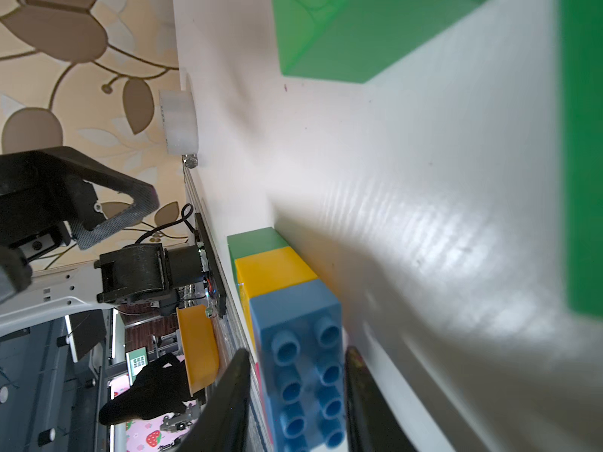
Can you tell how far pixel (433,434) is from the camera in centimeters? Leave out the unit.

8.1

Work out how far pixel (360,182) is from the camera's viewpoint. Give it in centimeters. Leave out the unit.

8.4

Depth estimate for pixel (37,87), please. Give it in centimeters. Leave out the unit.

48.0

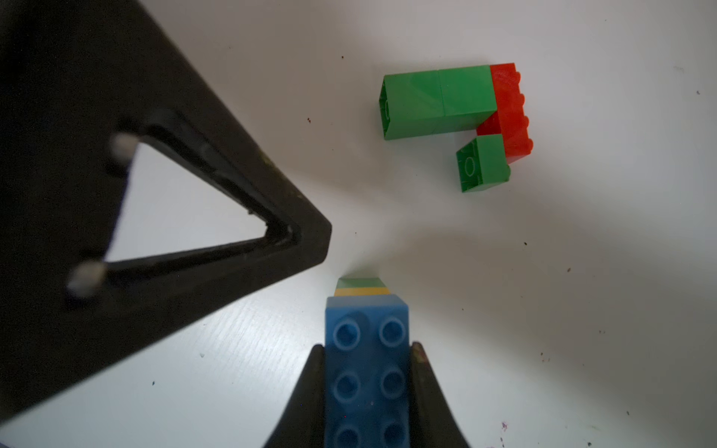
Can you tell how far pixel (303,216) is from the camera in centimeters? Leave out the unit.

7.5

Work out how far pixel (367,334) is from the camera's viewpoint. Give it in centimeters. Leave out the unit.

8.7

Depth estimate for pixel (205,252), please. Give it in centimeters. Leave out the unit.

7.1

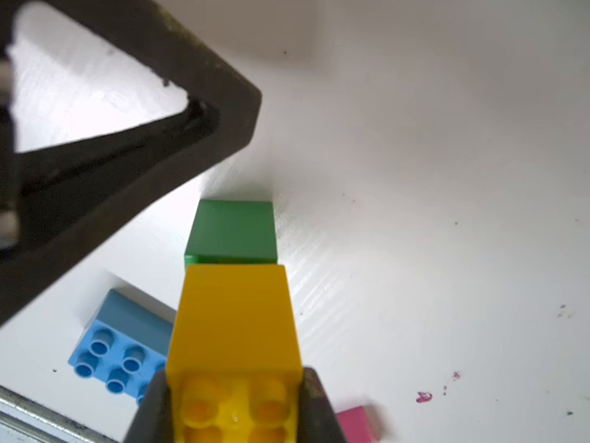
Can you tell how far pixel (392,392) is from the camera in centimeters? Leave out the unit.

22.0

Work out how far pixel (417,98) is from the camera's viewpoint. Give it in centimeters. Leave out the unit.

14.6

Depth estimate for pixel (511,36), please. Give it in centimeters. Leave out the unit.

14.2

